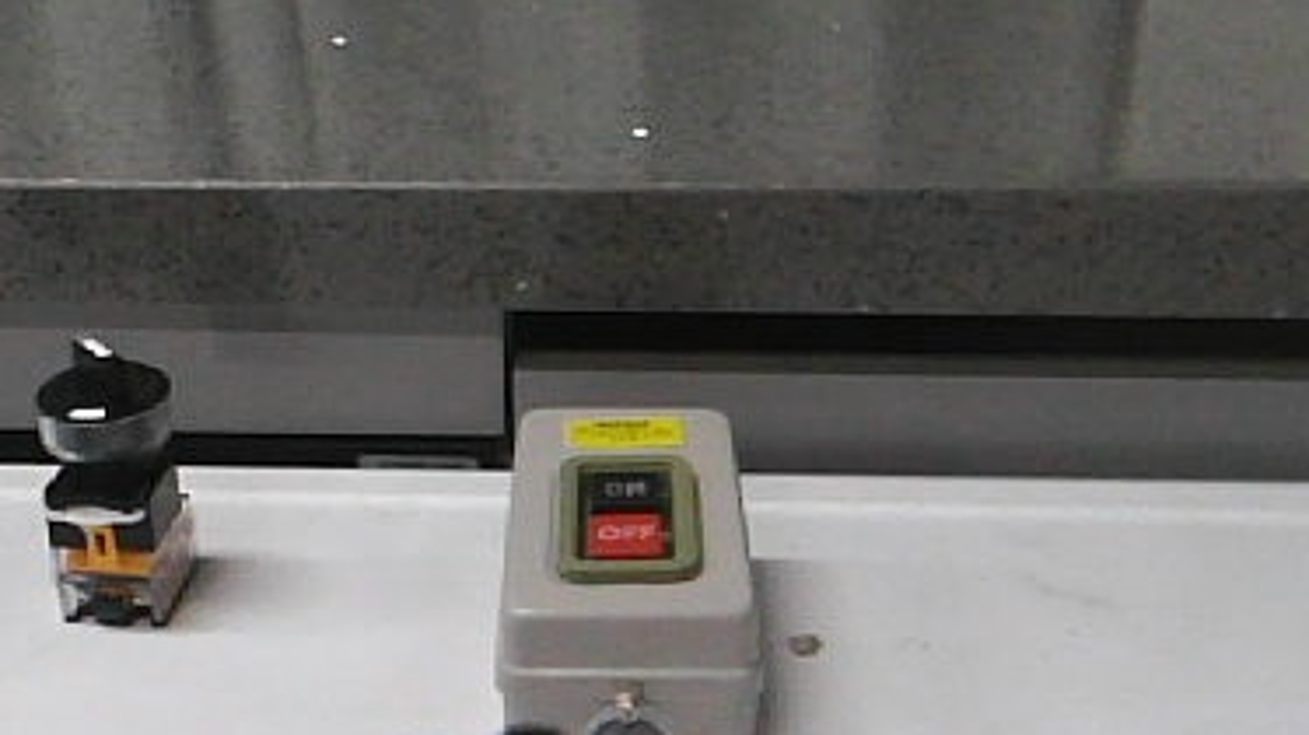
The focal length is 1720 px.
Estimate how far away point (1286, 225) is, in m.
0.468
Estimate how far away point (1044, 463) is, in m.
0.523
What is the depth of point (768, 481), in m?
0.524
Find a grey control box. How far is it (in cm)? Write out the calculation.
Position in the image: (628, 596)
Edge pixels: (502, 598), (754, 598)
Size in the image = 754 - 502 = 252 px
Actual size ≈ 5.5 cm
Depth = focal length * actual size / size in the image = 1720 * 5.5 / 252 = 37.5 cm
